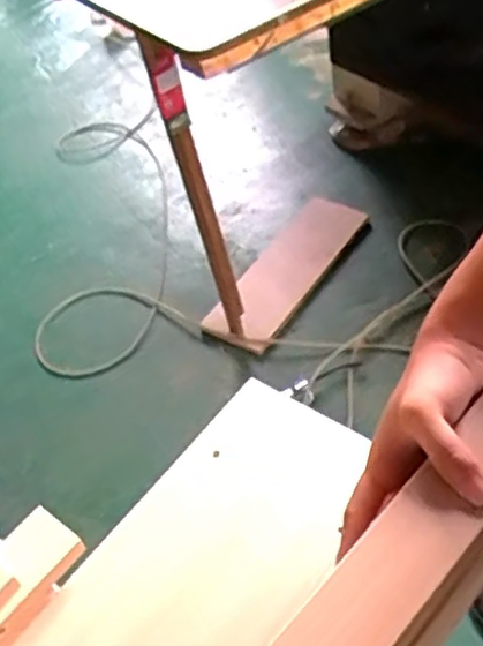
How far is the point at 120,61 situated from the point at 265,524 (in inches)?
77.34

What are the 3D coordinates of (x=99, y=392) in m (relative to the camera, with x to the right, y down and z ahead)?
(-0.293, 0.144, 1.614)

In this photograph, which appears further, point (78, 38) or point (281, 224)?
point (78, 38)

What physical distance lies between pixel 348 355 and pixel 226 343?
258 mm

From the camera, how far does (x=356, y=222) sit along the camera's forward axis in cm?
177.5

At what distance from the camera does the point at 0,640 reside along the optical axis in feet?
1.84

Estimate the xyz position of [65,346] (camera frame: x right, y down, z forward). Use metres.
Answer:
(-0.381, 0.050, 1.685)

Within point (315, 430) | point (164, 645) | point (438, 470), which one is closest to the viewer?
point (438, 470)

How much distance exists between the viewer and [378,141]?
1.95 metres

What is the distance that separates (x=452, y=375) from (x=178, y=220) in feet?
4.71

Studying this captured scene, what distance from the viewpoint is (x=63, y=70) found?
2.31 m

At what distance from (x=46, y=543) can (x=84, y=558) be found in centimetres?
3.5

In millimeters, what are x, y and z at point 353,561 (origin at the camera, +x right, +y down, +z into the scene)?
(62, 132, 431)

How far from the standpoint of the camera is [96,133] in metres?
2.11

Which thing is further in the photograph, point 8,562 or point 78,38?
point 78,38

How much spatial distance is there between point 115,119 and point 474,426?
6.077ft

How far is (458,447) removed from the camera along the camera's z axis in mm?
445

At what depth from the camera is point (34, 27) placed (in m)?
2.47

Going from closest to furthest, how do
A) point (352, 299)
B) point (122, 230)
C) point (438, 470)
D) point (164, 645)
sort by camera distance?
point (438, 470)
point (164, 645)
point (352, 299)
point (122, 230)

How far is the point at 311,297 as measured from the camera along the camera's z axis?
1675 mm

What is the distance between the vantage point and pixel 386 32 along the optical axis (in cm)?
166.9

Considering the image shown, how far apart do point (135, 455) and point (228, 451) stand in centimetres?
89.5

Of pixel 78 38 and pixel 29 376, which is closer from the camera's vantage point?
pixel 29 376
